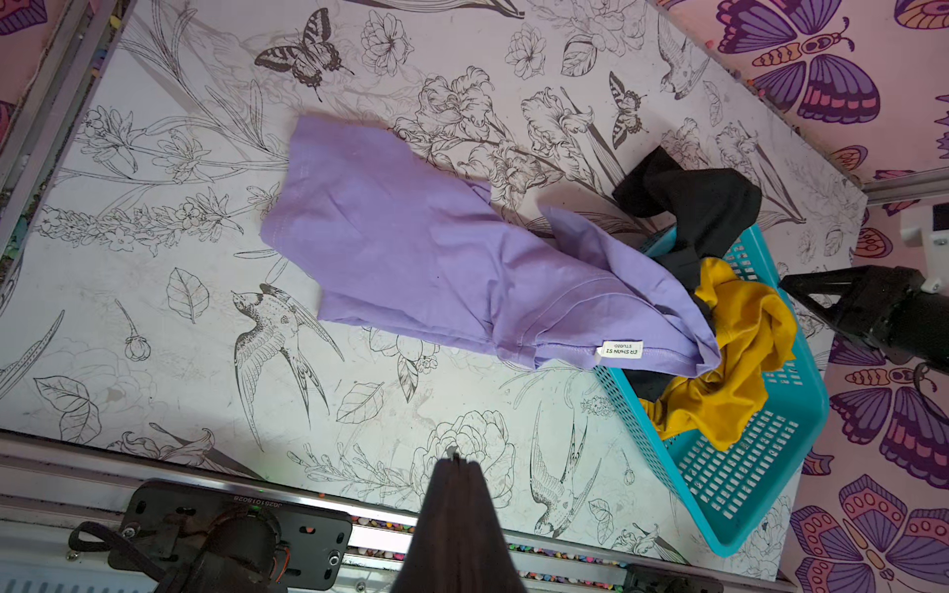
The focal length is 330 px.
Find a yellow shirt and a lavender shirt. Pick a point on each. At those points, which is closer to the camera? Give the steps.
Yellow shirt: pixel (713, 402), depth ≈ 38.9 cm
Lavender shirt: pixel (423, 268), depth ≈ 34.9 cm
Comparison: 34.9 < 38.9
Answer: lavender shirt
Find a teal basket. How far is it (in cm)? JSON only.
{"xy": [729, 485], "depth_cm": 44.3}
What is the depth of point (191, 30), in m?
0.312
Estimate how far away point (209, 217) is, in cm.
32.0
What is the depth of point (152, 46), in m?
0.304
